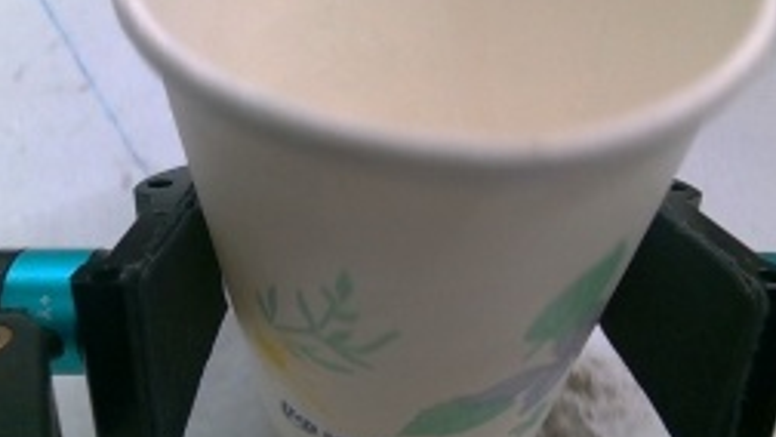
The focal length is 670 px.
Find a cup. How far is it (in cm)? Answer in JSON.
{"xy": [451, 26], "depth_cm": 9.7}
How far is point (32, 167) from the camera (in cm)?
15.9
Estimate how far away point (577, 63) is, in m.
0.089
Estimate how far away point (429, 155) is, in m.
0.050
